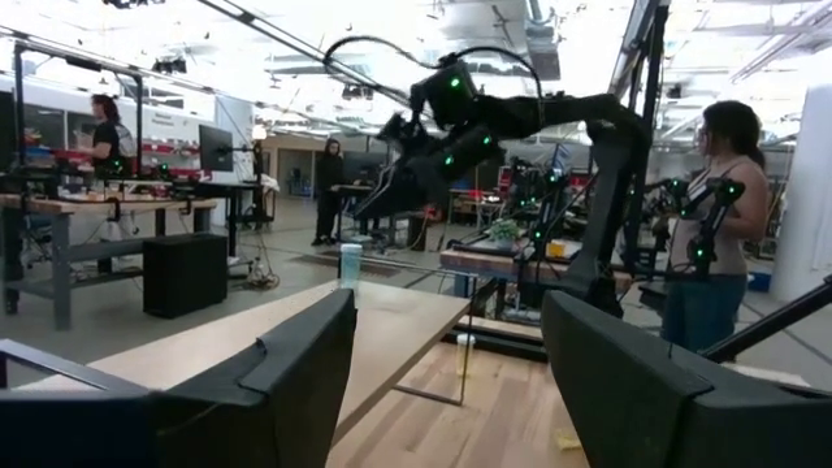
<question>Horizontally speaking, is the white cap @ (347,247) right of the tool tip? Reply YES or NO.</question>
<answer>NO</answer>
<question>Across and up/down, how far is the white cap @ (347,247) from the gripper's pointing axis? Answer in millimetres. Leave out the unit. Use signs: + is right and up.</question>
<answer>-100, -134</answer>
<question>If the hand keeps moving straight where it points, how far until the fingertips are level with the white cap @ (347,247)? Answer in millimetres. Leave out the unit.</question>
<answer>390</answer>
